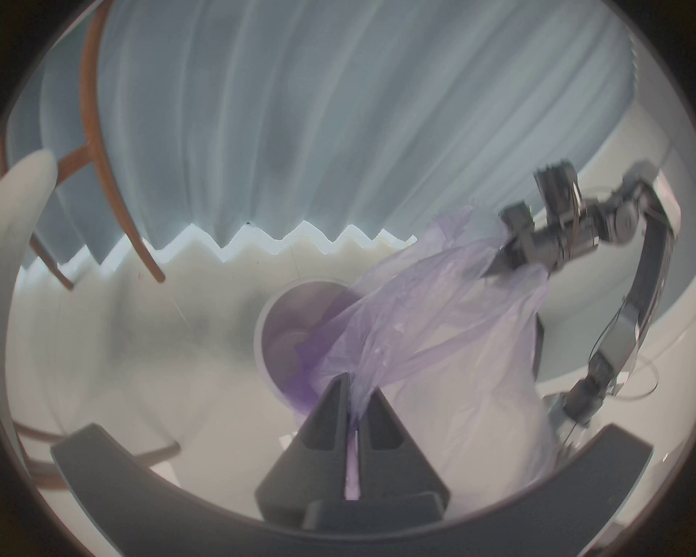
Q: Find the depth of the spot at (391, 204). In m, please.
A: 0.679
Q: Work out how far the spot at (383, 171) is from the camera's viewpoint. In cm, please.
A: 60.3
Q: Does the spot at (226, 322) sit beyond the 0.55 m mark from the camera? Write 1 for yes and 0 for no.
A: 0
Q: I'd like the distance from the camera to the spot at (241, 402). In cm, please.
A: 34.6
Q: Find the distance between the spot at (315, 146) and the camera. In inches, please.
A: 14.6
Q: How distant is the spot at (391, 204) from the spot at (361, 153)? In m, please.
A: 0.265
